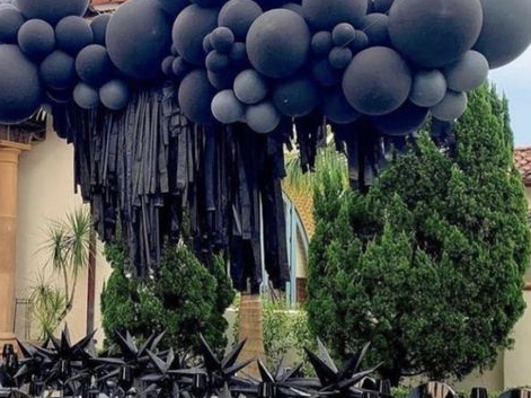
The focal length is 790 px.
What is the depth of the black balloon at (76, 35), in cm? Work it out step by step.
Edge pixels: (74, 15), (74, 55)
Physical size ≈ 16.7 cm
Size in pixels = 55 - 15 = 40 px
Distance from the camera = focal length × physical size / size in pixels = 790 × 16.7 / 40 = 329.8 cm
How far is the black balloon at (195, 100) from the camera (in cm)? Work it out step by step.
Edge pixels: (199, 69), (199, 124)
Physical size ≈ 20.6 cm
Size in pixels = 124 - 69 = 55 px
Distance from the camera = focal length × physical size / size in pixels = 790 × 20.6 / 55 = 295.9 cm
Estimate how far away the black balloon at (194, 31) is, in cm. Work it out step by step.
Edge pixels: (209, 8), (188, 63)
Physical size ≈ 21.5 cm
Size in pixels = √((209 - 188)² + (63 - 8)²) = 59 px
Distance from the camera = focal length × physical size / size in pixels = 790 × 21.5 / 59 = 287.9 cm
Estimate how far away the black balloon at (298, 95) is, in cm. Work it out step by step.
Edge pixels: (272, 98), (319, 98)
Physical size ≈ 16.7 cm
Size in pixels = 319 - 272 = 47 px
Distance from the camera = focal length × physical size / size in pixels = 790 × 16.7 / 47 = 280.7 cm
